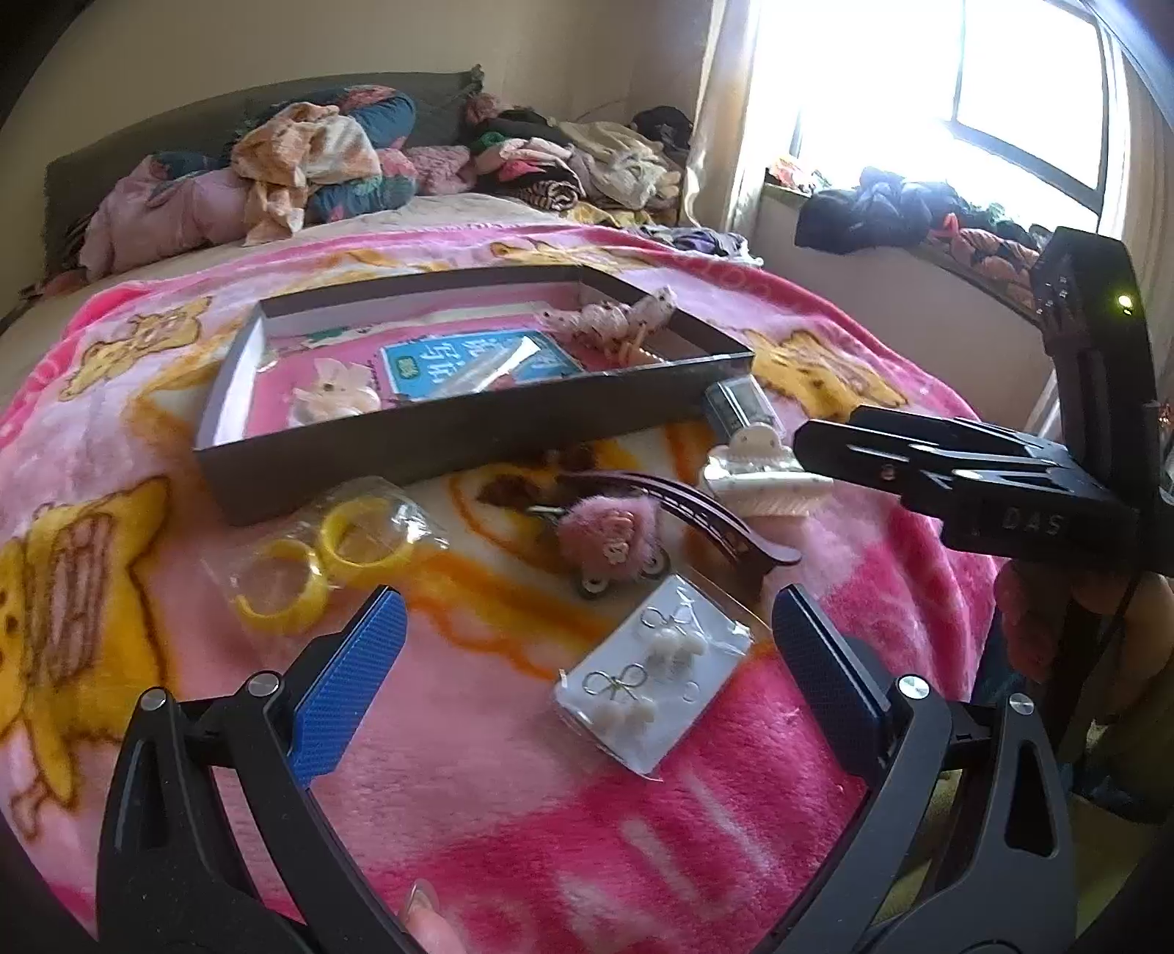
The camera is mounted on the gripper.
> Suppose a tracker confused the two and placed the blue card located at [417, 365] at the pink fuzzy clip's location. In the image, is its error toward the right or left?
right
> Sliding the blue card located at [417, 365] toward the pink fuzzy clip? Push it left or right, as the camera sees it?
right
> A robot reported the blue card located at [417, 365] as the more distant object compared with the pink fuzzy clip. Was that report accurate?
yes
> In a depth visualization where nearer surfaces are drawn brighter, which would appear brighter, the blue card located at [417, 365] or the pink fuzzy clip?
the pink fuzzy clip
> Starting a slow upward pan at the bottom of the picture, which would a viewer see before the other: the blue card located at [417, 365] or the pink fuzzy clip?
the pink fuzzy clip
